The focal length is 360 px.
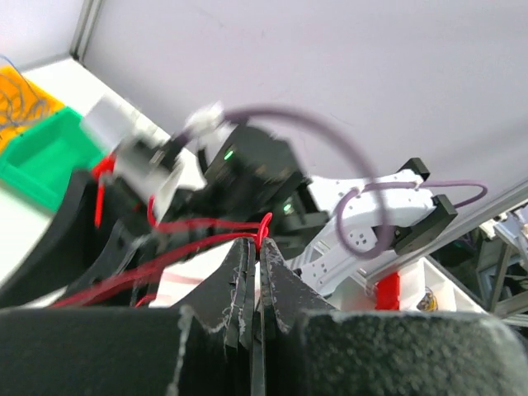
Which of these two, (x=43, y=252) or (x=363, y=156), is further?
(x=363, y=156)

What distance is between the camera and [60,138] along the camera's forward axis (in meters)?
0.706

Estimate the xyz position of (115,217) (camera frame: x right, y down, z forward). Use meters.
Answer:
(-0.103, 0.013, 0.247)

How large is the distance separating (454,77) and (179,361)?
0.797 m

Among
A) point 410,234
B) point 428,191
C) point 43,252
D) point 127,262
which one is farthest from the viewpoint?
point 410,234

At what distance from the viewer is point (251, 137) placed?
0.913 feet

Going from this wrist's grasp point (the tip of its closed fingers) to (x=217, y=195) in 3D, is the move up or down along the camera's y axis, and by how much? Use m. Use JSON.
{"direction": "up", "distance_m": 0.022}

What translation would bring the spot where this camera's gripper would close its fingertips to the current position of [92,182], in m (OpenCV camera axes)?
(-0.117, -0.031, 0.099)

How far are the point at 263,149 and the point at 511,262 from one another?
259.9 centimetres

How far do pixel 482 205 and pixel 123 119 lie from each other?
0.836 meters

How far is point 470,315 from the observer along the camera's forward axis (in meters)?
0.033

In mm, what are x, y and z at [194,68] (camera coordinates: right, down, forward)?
(-162, -305, 841)

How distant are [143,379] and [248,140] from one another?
254mm

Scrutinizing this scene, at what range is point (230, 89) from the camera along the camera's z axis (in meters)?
0.842

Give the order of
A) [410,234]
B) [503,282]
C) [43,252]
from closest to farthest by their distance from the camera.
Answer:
1. [43,252]
2. [410,234]
3. [503,282]

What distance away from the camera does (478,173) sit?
772 millimetres

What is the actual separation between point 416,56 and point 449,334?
0.770 metres

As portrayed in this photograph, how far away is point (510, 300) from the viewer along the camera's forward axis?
246.9cm

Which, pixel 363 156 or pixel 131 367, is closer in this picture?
pixel 131 367

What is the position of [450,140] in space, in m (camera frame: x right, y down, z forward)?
(0.392, -0.123, 0.753)

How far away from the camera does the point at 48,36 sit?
0.789m

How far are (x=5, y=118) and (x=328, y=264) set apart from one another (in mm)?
639

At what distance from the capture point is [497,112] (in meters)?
0.697

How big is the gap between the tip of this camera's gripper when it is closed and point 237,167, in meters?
0.125

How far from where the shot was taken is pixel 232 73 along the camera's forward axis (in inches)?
32.32

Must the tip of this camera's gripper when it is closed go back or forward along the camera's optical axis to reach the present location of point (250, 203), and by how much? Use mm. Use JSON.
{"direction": "forward", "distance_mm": 142}

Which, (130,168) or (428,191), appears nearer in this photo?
(130,168)
